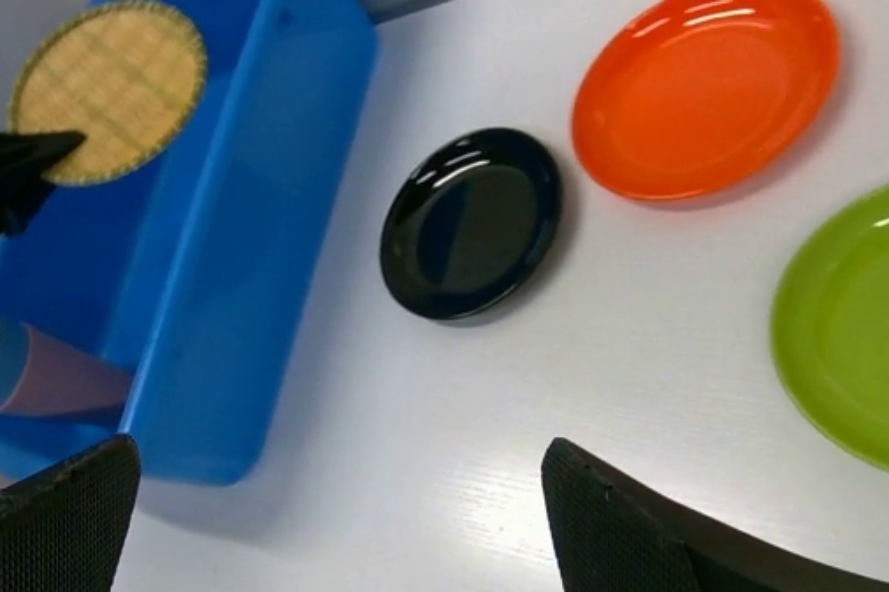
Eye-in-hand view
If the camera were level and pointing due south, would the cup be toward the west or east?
east
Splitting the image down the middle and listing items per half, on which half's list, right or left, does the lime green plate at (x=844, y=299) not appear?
left
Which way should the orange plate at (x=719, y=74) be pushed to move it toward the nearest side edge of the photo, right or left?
right
